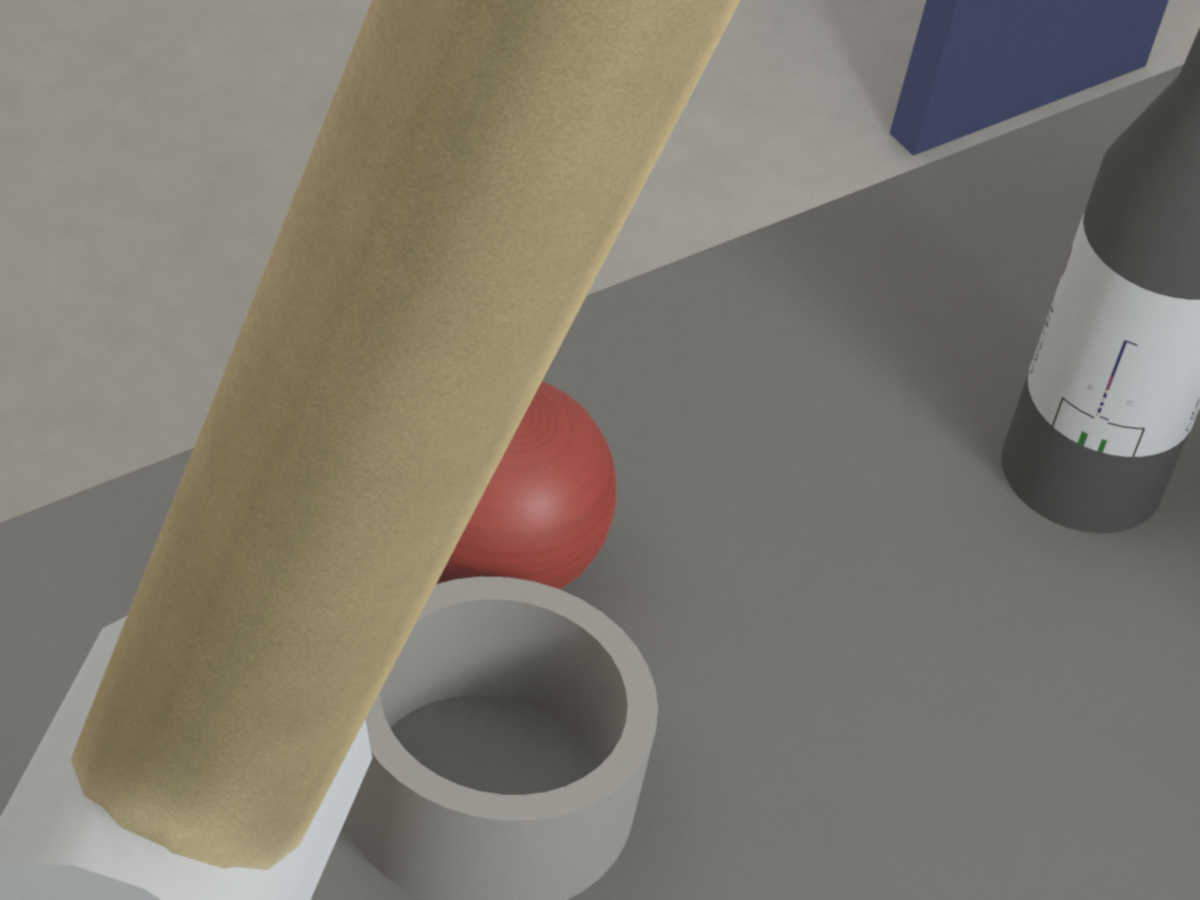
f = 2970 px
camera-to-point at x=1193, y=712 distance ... 39.5 in
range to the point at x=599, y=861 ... 35.9 in
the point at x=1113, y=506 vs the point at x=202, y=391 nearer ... the point at x=1113, y=506
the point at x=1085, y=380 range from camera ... 39.7 in
